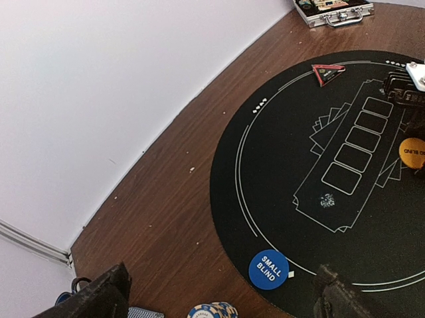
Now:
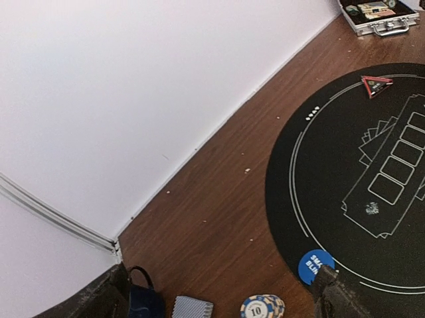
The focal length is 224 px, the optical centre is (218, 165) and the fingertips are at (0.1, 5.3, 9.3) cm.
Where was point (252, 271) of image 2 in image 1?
[200, 277]
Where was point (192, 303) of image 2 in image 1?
[142, 314]
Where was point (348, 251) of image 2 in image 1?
[303, 249]
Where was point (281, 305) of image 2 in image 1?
[234, 313]
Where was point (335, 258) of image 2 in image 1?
[288, 257]
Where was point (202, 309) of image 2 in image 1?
out of view
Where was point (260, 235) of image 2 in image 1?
[207, 237]
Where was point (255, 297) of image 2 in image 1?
[200, 307]
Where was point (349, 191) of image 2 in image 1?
[300, 183]
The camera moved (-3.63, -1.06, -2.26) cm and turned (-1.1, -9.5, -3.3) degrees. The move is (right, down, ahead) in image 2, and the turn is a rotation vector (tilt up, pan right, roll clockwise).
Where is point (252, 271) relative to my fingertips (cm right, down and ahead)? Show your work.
Match in image 1: (200, 277)
Lens distortion: too large to triangulate
Depth by eye ≈ 30.2 cm
Right of the camera ≈ 5.0 cm
Down from the camera ≈ 15.6 cm
From the fingertips = (right, down, depth) - fingertips = (5.0, 15.6, 30.2) - (0.1, 5.3, 9.3) = (4.9, 10.3, 20.9) cm
Would closing now pinch that exact spot? no
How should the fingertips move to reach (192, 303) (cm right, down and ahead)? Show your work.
Match in image 1: (142, 314)
Lens distortion: too large to triangulate
Depth by eye ≈ 30.1 cm
Right of the camera ≈ -4.1 cm
Down from the camera ≈ 21.3 cm
From the fingertips = (right, down, depth) - fingertips = (-4.1, 21.3, 30.1) - (0.1, 5.3, 9.3) = (-4.2, 16.0, 20.8) cm
Would closing now pinch that exact spot? no
